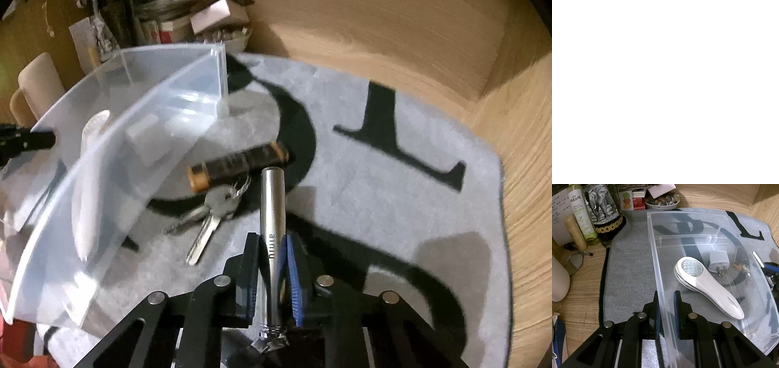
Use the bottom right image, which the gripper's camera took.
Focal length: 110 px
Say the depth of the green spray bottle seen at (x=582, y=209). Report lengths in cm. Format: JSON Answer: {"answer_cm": 14.8}
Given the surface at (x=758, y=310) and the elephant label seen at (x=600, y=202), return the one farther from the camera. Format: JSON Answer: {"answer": "surface at (x=758, y=310)"}
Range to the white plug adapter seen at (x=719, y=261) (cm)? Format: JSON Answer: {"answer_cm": 17.4}
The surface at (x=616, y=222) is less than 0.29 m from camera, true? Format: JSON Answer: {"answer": true}
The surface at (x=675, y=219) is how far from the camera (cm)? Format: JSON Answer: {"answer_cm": 17.9}
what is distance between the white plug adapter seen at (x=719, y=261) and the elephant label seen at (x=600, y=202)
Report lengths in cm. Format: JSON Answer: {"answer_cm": 23.1}
